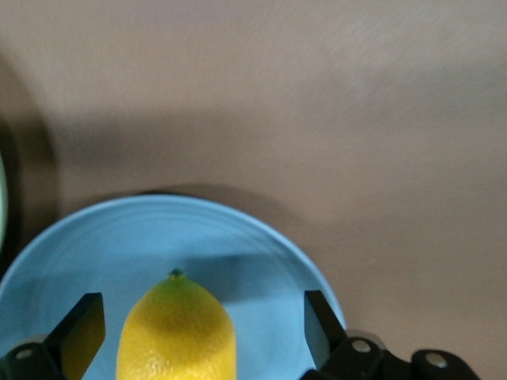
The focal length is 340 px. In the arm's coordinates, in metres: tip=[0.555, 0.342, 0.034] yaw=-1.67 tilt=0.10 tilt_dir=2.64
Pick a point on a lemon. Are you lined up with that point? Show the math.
Lemon: pixel (177, 333)
Where the gripper would land: (210, 265)
Error right in the image: about -0.011 m
Error up in the image: about -0.009 m
Image right, in the arm's axes = (cos(yaw), sin(yaw)) = (cos(-1.67), sin(-1.67)) = (-0.099, -0.995)
Image up, in the arm's axes = (-sin(yaw), cos(yaw)) = (0.995, -0.099)
Move = error right * image right + error up * image up = -0.011 * (-0.099, -0.995) + (-0.009) * (0.995, -0.099) = (-0.008, 0.012) m
Target = tip + move = (0.555, 0.342) + (-0.008, 0.012) = (0.547, 0.354) m
Distance to move = sqrt((-0.008)^2 + 0.012^2) = 0.014 m
Lined up (within 0.02 m)? 0.014 < 0.02, so yes
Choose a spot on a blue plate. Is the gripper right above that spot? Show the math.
Blue plate: pixel (120, 241)
Where the gripper would land: (210, 265)
Error right in the image: about -0.050 m
Error up in the image: about 0.015 m
Image right, in the arm's axes = (cos(yaw), sin(yaw)) = (cos(-1.67), sin(-1.67)) = (-0.099, -0.995)
Image up, in the arm's axes = (-sin(yaw), cos(yaw)) = (0.995, -0.099)
Move = error right * image right + error up * image up = -0.050 * (-0.099, -0.995) + 0.015 * (0.995, -0.099) = (0.020, 0.048) m
Target = tip + move = (0.555, 0.342) + (0.020, 0.048) = (0.575, 0.390) m
Distance to move = sqrt(0.020^2 + 0.048^2) = 0.052 m
Lined up (within 0.02 m)? 0.052 >= 0.02, so no
